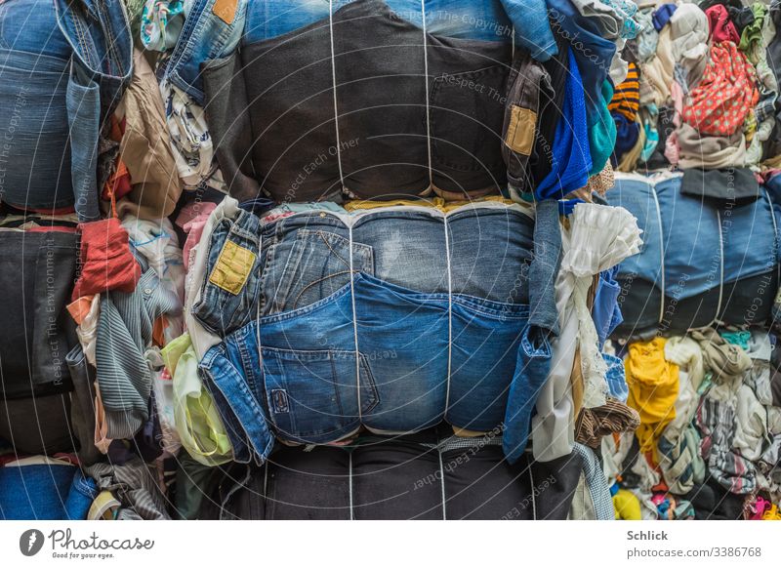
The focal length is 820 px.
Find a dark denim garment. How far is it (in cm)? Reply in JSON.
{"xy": [398, 484], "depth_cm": 131.0}
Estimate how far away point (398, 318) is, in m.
1.241
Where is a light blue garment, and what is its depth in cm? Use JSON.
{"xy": [386, 330], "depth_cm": 124.0}
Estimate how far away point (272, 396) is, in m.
1.258
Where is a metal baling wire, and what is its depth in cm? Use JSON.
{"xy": [661, 249], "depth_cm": 148.6}
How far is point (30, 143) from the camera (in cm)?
122.7
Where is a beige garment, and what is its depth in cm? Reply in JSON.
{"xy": [146, 147], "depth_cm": 123.9}
